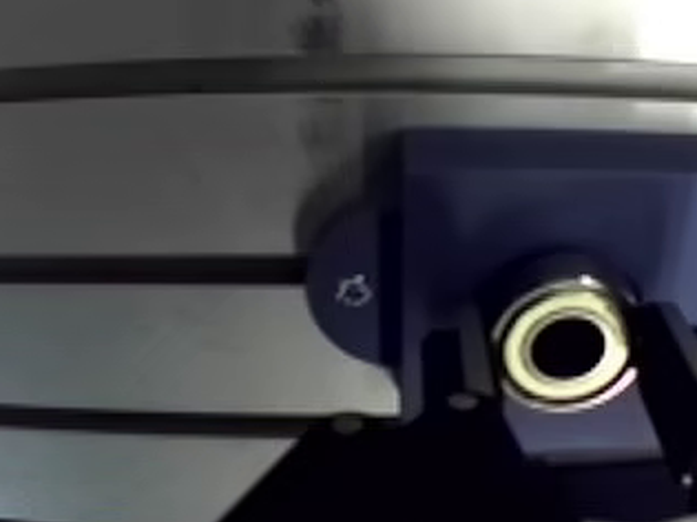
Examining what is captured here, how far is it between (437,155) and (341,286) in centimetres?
4.2

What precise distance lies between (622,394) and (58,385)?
0.152m

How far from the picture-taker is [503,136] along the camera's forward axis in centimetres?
18.2

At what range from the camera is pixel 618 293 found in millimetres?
172

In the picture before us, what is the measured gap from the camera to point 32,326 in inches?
8.69

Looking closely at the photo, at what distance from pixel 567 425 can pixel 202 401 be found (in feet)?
0.324

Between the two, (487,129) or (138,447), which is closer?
(487,129)

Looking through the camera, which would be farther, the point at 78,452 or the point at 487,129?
the point at 78,452

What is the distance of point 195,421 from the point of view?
0.240 metres

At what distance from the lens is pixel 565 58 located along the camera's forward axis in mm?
183

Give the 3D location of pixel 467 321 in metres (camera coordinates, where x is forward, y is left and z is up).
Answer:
(0.168, -0.024, -0.012)

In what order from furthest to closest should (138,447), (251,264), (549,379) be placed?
1. (138,447)
2. (251,264)
3. (549,379)

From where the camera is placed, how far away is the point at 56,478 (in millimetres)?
248

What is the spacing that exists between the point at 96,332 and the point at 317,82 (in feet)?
0.296

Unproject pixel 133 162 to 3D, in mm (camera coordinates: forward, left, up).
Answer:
(197, 51, 23)

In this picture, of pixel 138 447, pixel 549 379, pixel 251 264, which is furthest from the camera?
pixel 138 447

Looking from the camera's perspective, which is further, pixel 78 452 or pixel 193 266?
pixel 78 452

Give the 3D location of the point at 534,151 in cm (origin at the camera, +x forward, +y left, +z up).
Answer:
(17.5, -3.9, 2.3)

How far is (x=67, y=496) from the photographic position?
9.90 inches

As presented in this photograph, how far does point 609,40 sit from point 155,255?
0.120m

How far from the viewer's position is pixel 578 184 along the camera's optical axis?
168 millimetres

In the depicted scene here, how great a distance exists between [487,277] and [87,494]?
15.0 cm

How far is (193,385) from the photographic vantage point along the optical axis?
228mm
